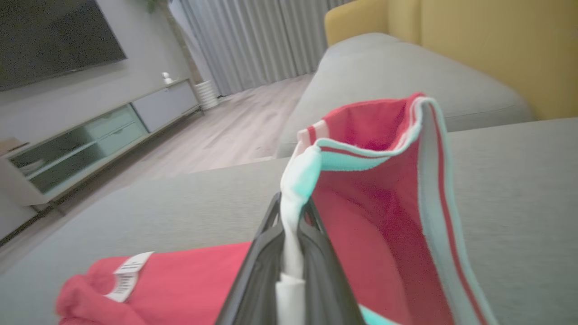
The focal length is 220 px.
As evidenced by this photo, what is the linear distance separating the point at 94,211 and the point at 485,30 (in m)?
1.064

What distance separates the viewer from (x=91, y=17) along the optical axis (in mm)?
1982

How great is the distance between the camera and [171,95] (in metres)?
2.478

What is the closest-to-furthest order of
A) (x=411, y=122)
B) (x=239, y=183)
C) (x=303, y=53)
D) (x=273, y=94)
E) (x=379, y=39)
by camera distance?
(x=411, y=122)
(x=239, y=183)
(x=379, y=39)
(x=273, y=94)
(x=303, y=53)

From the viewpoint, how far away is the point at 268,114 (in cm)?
208.0

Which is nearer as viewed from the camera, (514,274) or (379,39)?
(514,274)

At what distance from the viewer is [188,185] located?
1.351 feet

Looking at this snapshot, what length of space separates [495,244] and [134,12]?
3.625 m

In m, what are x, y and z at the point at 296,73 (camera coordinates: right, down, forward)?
(0.108, -1.669, 3.451)

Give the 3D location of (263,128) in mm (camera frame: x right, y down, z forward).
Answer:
(-214, -423, 1803)

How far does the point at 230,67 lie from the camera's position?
361.4 centimetres

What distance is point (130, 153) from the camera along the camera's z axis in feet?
7.781

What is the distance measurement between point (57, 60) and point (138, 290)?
2519 millimetres

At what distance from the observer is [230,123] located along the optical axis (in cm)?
223.6

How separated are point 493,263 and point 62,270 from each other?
0.497 meters

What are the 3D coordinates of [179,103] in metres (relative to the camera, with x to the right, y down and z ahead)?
(-1.283, -0.901, 2.584)

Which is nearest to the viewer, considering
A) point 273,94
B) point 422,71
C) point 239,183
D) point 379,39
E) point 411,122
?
point 411,122

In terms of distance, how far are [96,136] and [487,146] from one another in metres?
2.336

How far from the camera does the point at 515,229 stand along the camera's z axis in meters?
0.165

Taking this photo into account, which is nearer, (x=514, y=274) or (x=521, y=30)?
(x=514, y=274)

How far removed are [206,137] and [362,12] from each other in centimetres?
193.6

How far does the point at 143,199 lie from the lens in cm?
41.9

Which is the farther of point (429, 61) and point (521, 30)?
point (429, 61)
